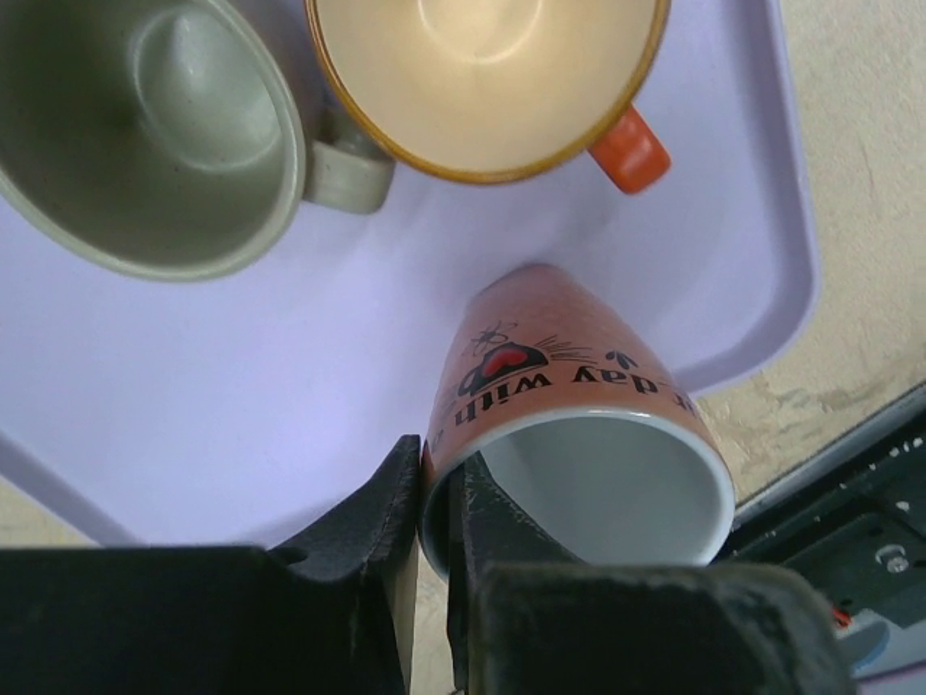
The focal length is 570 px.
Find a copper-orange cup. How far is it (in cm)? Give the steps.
Pixel: (580, 375)
Endpoints: (430, 421), (696, 412)
Apparent span = sqrt((696 - 430)^2 + (421 - 412)^2) = 266 px
Actual span ≈ 5.7 cm
Distance = focal length * actual span / apparent span = 570 * 5.7 / 266 = 12.2 cm
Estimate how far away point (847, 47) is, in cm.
15.4
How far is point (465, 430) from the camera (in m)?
0.113
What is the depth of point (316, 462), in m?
0.236
